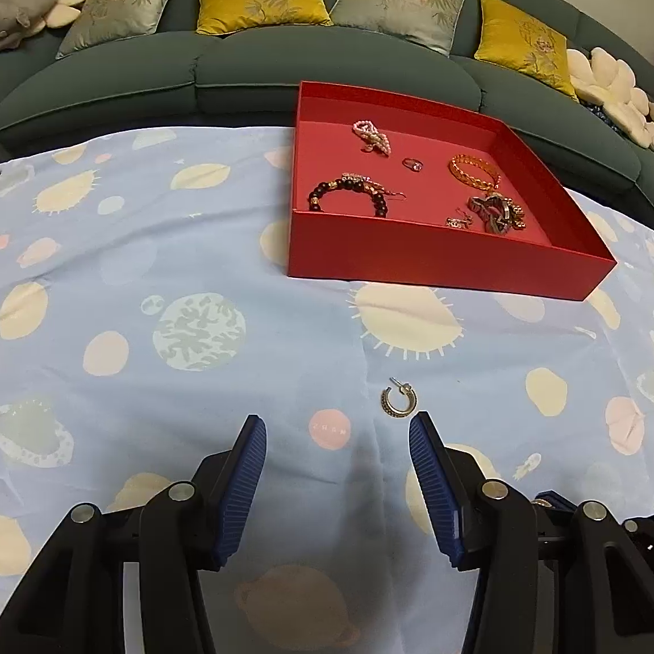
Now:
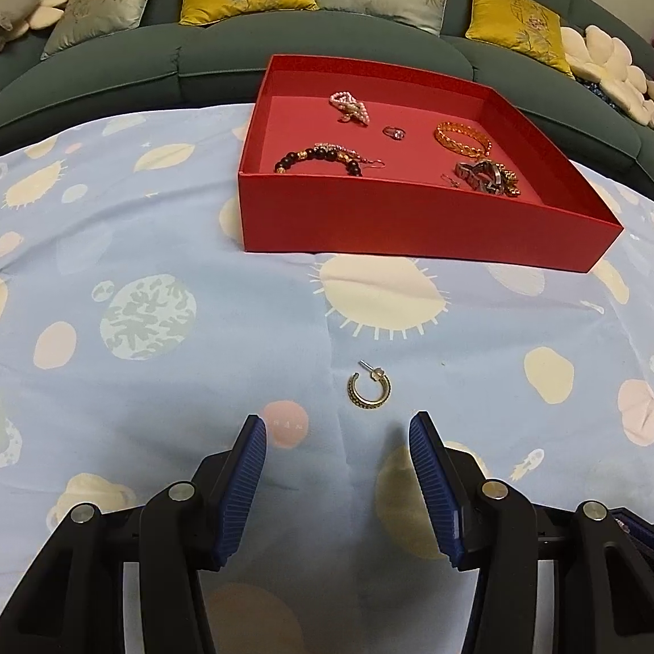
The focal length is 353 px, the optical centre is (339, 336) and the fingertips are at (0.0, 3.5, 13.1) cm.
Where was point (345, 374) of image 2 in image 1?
[379, 387]
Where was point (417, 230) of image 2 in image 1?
[439, 265]
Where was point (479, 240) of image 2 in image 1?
[490, 273]
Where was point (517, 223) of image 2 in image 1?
[522, 259]
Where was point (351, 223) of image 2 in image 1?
[383, 257]
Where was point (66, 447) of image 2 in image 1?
[124, 449]
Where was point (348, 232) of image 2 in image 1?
[378, 264]
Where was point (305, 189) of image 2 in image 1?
[348, 228]
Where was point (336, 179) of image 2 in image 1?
[375, 222]
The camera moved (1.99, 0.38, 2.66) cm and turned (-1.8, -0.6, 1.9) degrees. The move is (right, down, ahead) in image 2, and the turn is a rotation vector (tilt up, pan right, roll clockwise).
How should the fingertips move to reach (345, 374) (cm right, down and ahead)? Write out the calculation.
Same point in image 1: (379, 387)
Lens distortion: small
With the camera's turn undone = (379, 387) rotated by (1.8, 0.6, -1.9) degrees = (384, 374)
Parallax in x = 384 - 345 = 39 px
Pixels from centre = 384 - 339 = 45 px
Depth = (focal length * move right - pixels from centre * move ahead) / parallax = (353 * 1.99 - 45 * 2.66) / 39 = (702.47 - 119.7) / 39 = 582.77 / 39 = 14.9 cm
Right of the camera = (x - centre x) * depth / focal length = (345 - 339) * 14.9 / 353 = 0.3 cm
Down from the camera = (y - centre y) * depth / focal length = (374 - 336) * 14.9 / 353 = 1.6 cm
From the fingertips = (right, down, depth) - fingertips = (0.3, 1.6, 14.9) - (0.0, 3.5, 13.1) = (0.3, -1.9, 1.8) cm
Between the fingers? no
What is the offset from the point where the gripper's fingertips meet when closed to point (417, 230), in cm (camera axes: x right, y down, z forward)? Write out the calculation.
Same point in image 1: (439, 265)
Lens distortion: small
With the camera's turn undone = (439, 265) rotated by (1.8, 0.6, -1.9) degrees = (441, 250)
Parallax in x = 441 - 417 = 24 px
Pixels from centre = 441 - 339 = 102 px
Depth = (focal length * move right - pixels from centre * move ahead) / parallax = (353 * 1.99 - 102 * 2.66) / 24 = (702.47 - 271.32) / 24 = 431.15 / 24 = 18.0 cm
Right of the camera ≈ 4.2 cm
Down from the camera ≈ -5.7 cm
From the fingertips = (right, down, depth) - fingertips = (4.2, -5.7, 18.0) - (0.0, 3.5, 13.1) = (4.2, -9.2, 4.9) cm
Between the fingers? no
